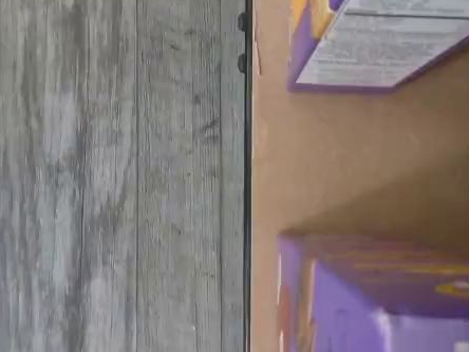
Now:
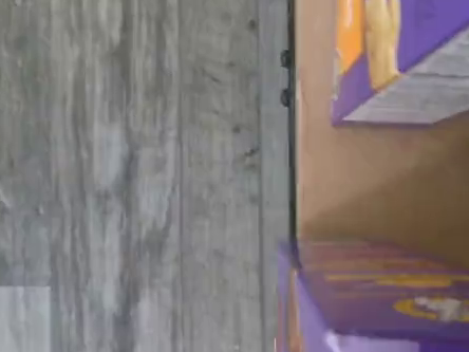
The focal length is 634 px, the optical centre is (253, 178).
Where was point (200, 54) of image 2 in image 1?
[158, 20]
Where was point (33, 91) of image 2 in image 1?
out of view
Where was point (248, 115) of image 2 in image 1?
[209, 85]
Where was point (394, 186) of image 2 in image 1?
[354, 156]
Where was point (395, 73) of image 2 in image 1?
[329, 12]
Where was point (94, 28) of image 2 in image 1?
out of view
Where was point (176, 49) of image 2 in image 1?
[133, 14]
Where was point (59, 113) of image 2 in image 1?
[8, 81]
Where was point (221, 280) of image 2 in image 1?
[178, 258]
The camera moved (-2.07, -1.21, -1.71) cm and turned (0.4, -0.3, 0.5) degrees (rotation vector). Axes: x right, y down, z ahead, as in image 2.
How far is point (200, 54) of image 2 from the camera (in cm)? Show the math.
Match in image 1: (158, 20)
Lens distortion: small
Corrected for the turn = (158, 20) rotated by (-0.4, 0.3, -0.5) degrees = (160, 26)
Parallax in x = 160 - 200 = -40 px
Pixels from centre = 160 - 253 = -93 px
Depth = (focal length · move right - pixels from centre · move ahead) / parallax = (634 · (-2.07) - (-93) · (-1.71)) / (-40) = (-1312.38 - 159.03) / (-40) = -1471.41 / (-40) = 36.8 cm
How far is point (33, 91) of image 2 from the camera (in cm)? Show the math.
Match in image 1: out of view, so can't triangulate
Depth by eye ≈ 37.3 cm
